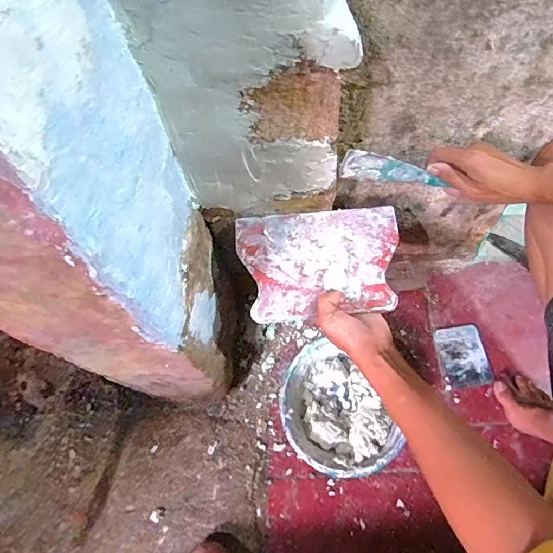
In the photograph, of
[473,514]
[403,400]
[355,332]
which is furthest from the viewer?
[355,332]

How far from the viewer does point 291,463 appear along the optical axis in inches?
26.42

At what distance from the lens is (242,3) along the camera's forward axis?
0.293 meters

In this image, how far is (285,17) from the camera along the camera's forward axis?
30.3 centimetres

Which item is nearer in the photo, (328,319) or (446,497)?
(446,497)

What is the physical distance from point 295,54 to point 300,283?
27.1 centimetres

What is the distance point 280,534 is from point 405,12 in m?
0.680

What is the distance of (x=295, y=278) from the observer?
0.522 metres

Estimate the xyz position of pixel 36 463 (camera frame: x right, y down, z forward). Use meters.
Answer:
(-0.399, 0.310, 0.767)

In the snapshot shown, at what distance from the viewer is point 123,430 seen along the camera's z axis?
0.750m

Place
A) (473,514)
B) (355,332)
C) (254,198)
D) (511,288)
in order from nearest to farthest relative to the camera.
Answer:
(473,514) → (355,332) → (254,198) → (511,288)

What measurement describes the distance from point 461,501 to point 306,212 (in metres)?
0.358

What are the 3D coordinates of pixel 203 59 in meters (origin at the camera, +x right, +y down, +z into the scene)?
(-0.061, -0.181, 0.336)

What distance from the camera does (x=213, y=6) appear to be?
29.6cm

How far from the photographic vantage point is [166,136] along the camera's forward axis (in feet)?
1.328

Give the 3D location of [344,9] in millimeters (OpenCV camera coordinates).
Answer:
(56, -221, 319)

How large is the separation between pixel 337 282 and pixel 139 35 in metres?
0.334

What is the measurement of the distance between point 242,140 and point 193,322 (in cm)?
22.2

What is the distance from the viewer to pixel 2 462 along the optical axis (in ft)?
2.552

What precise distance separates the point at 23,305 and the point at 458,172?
0.439m

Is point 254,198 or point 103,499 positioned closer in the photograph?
point 254,198

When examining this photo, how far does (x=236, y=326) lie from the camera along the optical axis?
29.46 inches

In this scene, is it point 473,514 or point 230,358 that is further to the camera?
point 230,358
